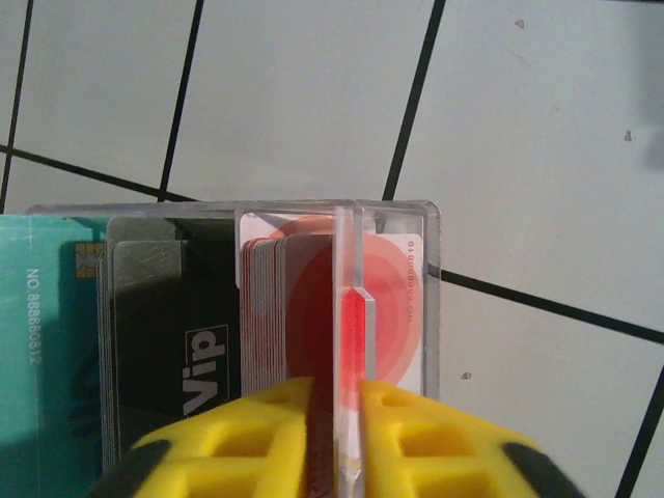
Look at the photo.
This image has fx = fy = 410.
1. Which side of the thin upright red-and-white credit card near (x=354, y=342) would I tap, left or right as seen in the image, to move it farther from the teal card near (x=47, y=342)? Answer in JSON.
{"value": "left"}
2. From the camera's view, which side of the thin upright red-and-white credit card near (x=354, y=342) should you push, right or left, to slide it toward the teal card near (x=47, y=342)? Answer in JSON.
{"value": "right"}
